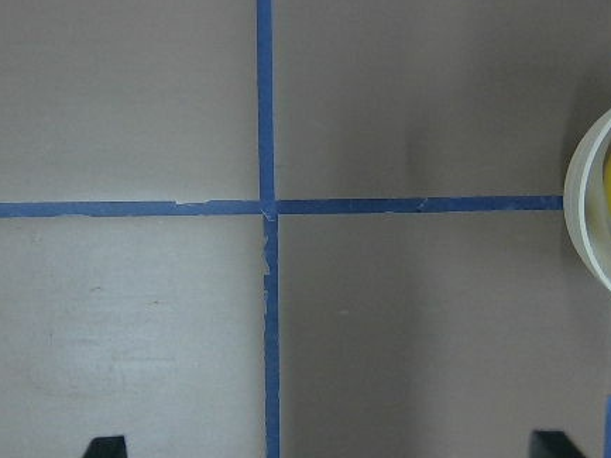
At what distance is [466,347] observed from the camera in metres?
0.463

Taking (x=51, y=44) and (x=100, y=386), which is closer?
(x=51, y=44)

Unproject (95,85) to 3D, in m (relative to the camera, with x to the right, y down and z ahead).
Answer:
(-0.139, -0.095, 0.425)

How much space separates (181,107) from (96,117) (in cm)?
5.7

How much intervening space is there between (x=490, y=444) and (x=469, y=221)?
0.525 feet

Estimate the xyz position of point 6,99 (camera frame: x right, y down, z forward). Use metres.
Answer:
(-0.198, -0.086, 0.422)

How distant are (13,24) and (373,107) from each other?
0.243 m

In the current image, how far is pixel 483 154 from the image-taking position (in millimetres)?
447

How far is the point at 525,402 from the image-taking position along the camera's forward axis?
1.546ft

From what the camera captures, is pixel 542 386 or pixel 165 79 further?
pixel 542 386

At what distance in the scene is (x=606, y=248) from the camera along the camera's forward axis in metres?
0.457

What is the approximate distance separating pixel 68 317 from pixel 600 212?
371 mm

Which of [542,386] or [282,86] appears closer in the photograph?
[282,86]

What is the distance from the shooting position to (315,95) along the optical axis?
435mm

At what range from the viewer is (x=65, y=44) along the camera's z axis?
1.379 feet

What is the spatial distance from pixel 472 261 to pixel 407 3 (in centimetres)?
17.9

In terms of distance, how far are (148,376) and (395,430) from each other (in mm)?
177

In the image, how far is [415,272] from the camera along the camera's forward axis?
17.88 inches

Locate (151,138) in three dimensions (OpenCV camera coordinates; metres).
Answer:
(-0.103, -0.060, 0.432)

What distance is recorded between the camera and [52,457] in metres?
0.456

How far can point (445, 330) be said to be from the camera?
461mm
